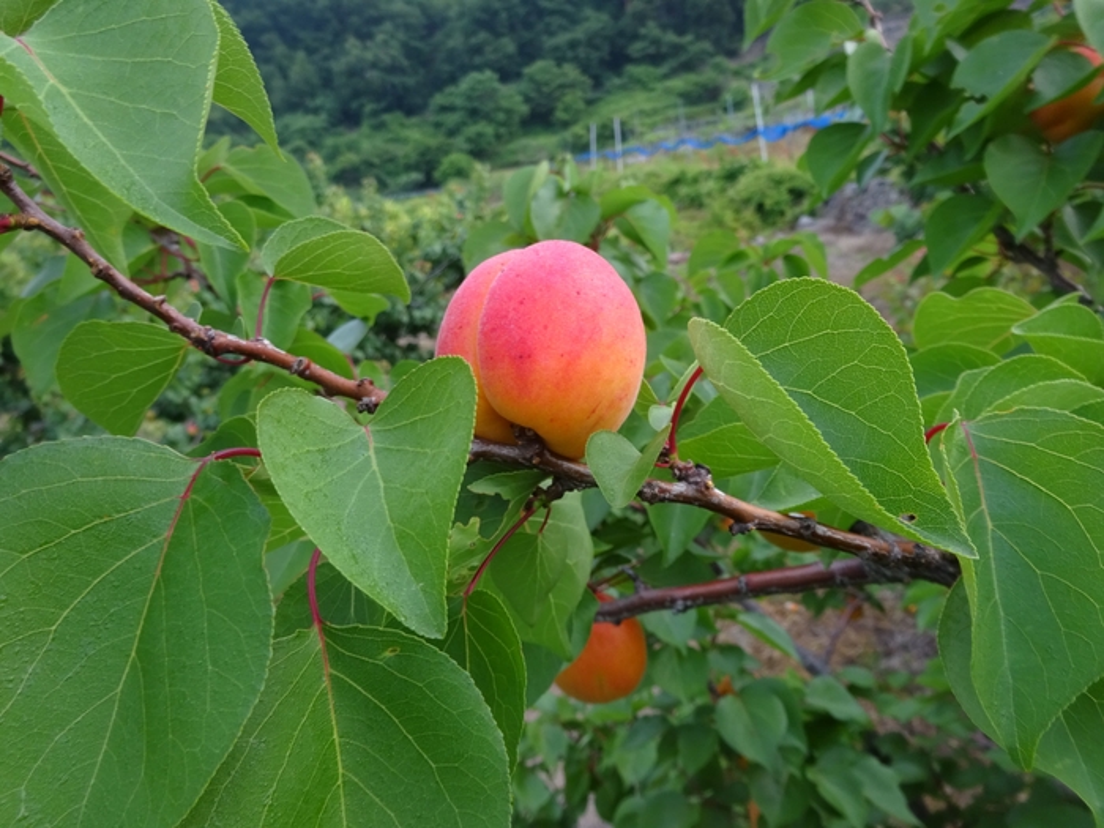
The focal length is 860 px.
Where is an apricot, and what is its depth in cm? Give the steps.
Pixel: (548, 344)
Edge pixels: (499, 254), (595, 431)
Size in the image = sqrt((595 - 499)^2 + (431 - 254)^2) = 201 px
Real size ≈ 4.4 cm
Depth = focal length * real size / size in the image = 860 * 4.4 / 201 = 18.8 cm
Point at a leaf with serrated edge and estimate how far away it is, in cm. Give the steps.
Pixel: (1032, 563)
Edge pixels: (1029, 409), (1029, 765)
Size in the image = 765 - 409 = 356 px
Real size ≈ 7.3 cm
Depth = focal length * real size / size in the image = 860 * 7.3 / 356 = 17.6 cm
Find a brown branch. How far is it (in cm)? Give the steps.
Pixel: (745, 519)
Edge pixels: (470, 458), (948, 585)
Size in the image = sqrt((948 - 470)^2 + (585 - 458)^2) = 495 px
Real size ≈ 12.2 cm
Depth = focal length * real size / size in the image = 860 * 12.2 / 495 = 21.2 cm
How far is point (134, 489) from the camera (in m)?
0.17
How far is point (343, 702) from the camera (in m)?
0.17
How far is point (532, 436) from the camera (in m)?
0.20
